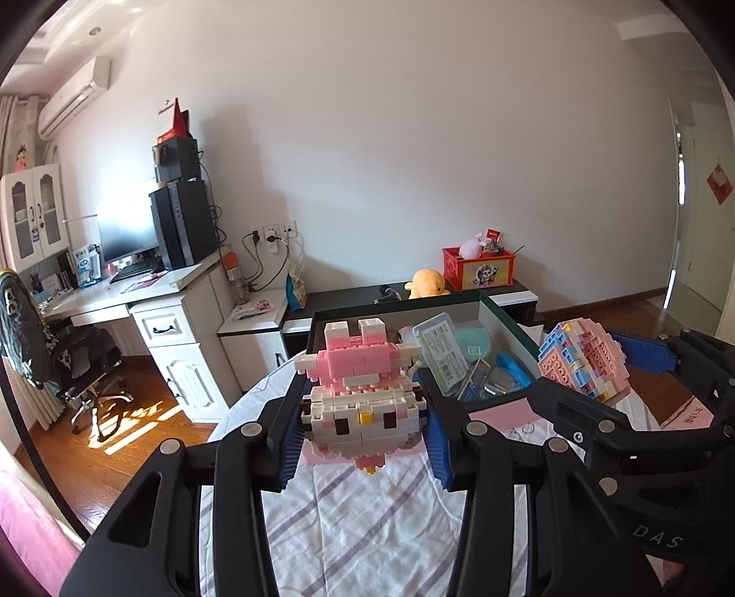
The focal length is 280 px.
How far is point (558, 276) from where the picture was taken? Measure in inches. It's 60.3 in away.
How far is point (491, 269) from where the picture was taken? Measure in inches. It's 49.7 in away.
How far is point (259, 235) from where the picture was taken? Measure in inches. It's 53.0 in away.
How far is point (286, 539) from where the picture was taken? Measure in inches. It's 6.7 in away.
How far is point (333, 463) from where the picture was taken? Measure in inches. It's 9.9 in away.
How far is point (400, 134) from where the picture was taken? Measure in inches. It's 47.0 in away.
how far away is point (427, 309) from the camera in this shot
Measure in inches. It's about 17.7 in away.
